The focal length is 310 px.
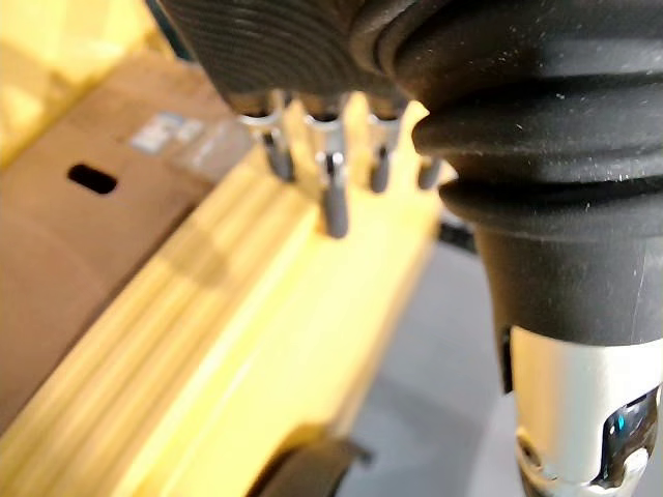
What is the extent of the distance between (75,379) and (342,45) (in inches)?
5.64

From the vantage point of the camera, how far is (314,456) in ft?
0.60

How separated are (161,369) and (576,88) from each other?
0.13m

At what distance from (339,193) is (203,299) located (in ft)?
0.22

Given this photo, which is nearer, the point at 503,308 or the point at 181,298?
the point at 503,308

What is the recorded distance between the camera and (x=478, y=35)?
0.05 metres

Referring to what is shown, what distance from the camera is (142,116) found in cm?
37.7

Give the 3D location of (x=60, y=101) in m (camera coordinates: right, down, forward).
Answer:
(-0.368, -0.206, 0.404)

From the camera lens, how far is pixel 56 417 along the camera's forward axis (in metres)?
0.11

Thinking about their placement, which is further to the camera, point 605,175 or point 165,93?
point 165,93

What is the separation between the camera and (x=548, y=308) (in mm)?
67

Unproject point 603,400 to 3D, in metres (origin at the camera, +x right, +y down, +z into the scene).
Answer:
(0.058, 0.031, 0.069)

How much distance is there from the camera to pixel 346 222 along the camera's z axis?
0.448ft

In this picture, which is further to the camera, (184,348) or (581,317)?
(184,348)

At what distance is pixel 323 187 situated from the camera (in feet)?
0.41

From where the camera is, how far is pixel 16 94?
37.8cm

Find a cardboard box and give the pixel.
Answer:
(84, 208)

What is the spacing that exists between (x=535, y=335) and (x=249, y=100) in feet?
0.35
